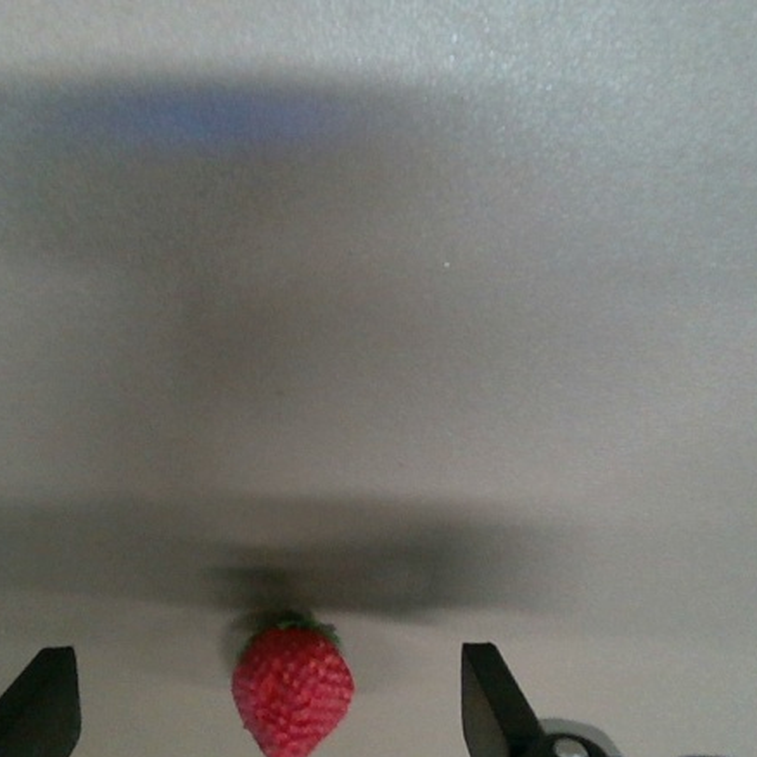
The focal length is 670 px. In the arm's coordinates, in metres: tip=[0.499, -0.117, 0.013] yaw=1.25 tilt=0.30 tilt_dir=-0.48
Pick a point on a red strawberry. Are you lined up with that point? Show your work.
Red strawberry: at (294, 681)
Going straight down, the gripper lands at: (273, 645)
Gap right in the picture ≈ 0.005 m
Gap up in the picture ≈ -0.006 m
Picture right, in the arm's axes = (cos(yaw), sin(yaw)) = (cos(1.25), sin(1.25)) = (0.315, 0.949)
Picture up, in the arm's axes = (-sin(yaw), cos(yaw)) = (-0.949, 0.315)
Move = gap right × picture right + gap up × picture up = 0.005 × (0.315, 0.949) + (-0.006) × (-0.949, 0.315) = (0.007, 0.003) m
New position = tip + move = (0.499, -0.117) + (0.007, 0.003) = (0.506, -0.114) m
Distance to move = √(0.007² + 0.003²) = 0.008 m
Lined up (within 0.02 m)? 0.008 < 0.02, so yes
